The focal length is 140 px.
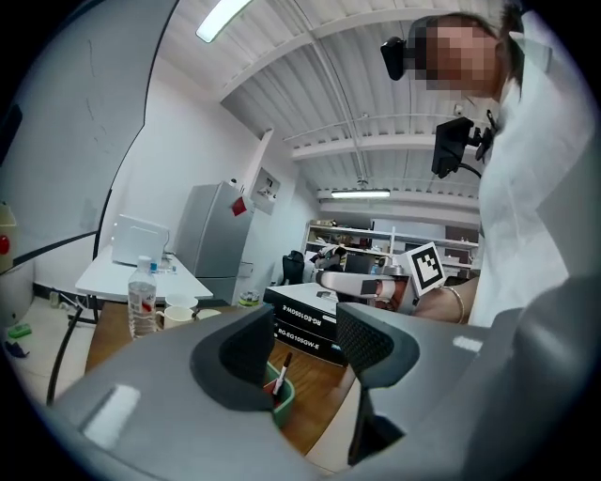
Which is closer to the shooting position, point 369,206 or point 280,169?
point 280,169

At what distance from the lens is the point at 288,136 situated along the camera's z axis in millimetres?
2272

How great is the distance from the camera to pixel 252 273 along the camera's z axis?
208.2 cm

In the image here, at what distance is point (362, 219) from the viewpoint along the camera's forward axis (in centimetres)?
368.0

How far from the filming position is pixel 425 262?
0.561 feet

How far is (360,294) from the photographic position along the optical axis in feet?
0.591

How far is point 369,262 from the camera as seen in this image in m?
2.299

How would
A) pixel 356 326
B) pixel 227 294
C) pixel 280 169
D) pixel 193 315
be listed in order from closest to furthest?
pixel 356 326 → pixel 193 315 → pixel 227 294 → pixel 280 169

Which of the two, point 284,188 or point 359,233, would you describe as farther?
point 359,233

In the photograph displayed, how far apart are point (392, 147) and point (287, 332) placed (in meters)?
2.454

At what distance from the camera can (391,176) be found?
8.379ft

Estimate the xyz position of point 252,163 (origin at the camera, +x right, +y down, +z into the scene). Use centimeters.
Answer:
(-76.5, -116.6, 198.6)

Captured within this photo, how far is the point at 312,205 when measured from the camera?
12.132ft

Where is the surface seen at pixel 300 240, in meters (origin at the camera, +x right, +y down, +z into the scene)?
(-0.012, 0.026, 3.335)

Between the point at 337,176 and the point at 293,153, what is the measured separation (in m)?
1.132

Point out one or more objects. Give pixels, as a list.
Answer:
- marker (280, 373)

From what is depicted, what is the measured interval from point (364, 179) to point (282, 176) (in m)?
1.529

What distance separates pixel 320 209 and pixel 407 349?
13.318ft
